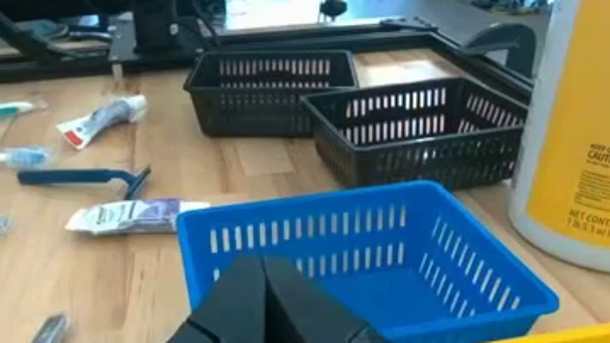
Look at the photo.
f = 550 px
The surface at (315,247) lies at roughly 32.2cm from the camera.
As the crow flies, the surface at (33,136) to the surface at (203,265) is 31.3cm.
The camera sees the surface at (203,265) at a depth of 30.2cm.
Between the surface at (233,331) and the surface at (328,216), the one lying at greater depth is the surface at (328,216).
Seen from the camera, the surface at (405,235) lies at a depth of 34.0cm.
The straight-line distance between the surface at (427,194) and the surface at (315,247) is 7.1cm.
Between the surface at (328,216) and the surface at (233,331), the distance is 25.0cm.
